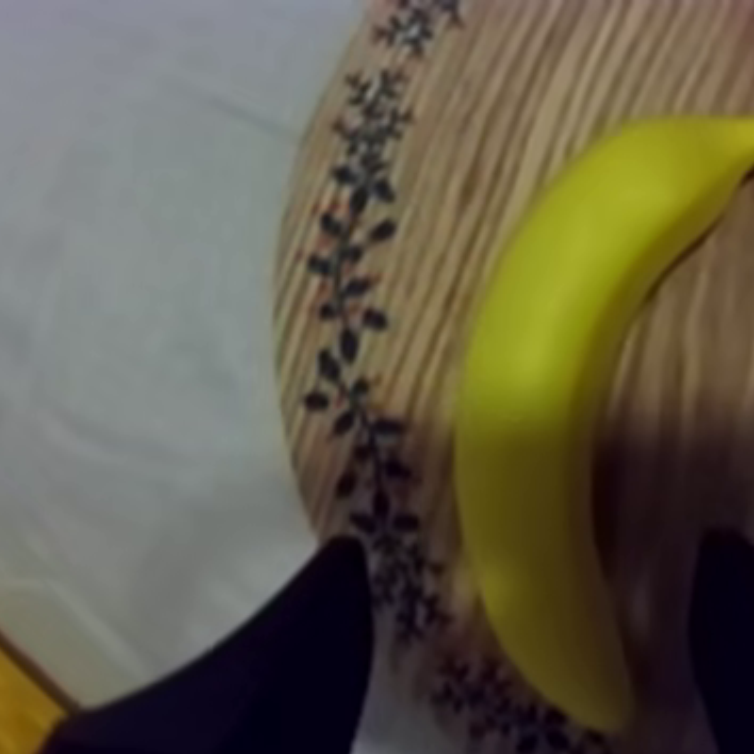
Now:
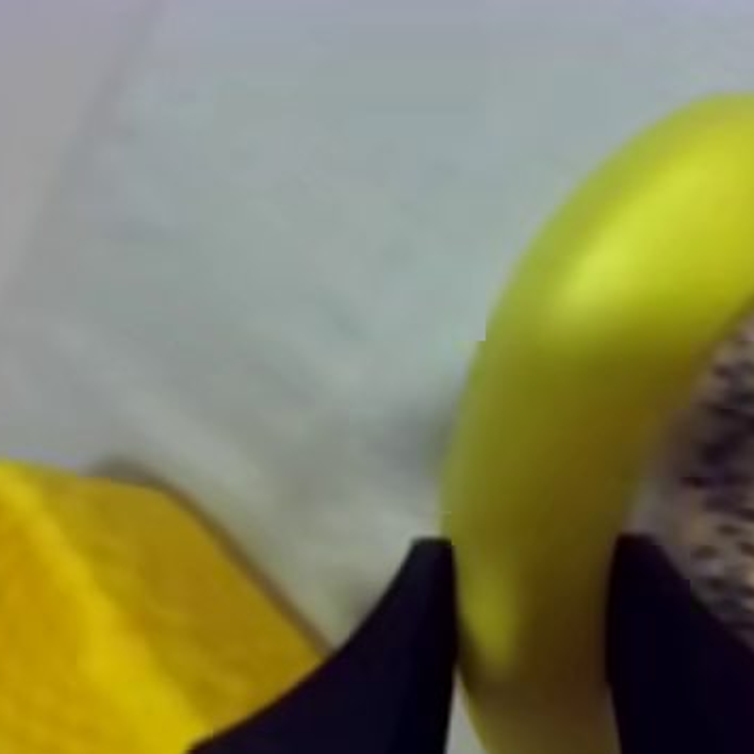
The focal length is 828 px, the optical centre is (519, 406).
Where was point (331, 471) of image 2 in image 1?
[20, 490]
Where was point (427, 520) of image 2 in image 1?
[103, 519]
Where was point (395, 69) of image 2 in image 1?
[16, 72]
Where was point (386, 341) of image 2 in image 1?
[38, 341]
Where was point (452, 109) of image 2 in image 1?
[62, 92]
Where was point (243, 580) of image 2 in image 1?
out of view
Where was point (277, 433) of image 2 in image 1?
out of view
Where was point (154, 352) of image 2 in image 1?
out of view
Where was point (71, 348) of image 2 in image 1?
out of view
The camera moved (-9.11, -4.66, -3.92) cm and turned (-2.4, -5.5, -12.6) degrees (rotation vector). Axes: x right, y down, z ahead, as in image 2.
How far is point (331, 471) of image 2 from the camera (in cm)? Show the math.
Same point in image 1: (20, 490)
Lens distortion: too large to triangulate
Depth ≈ 33.6 cm
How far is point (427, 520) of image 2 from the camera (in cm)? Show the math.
Same point in image 1: (103, 519)
Lens distortion: too large to triangulate
Depth ≈ 32.1 cm
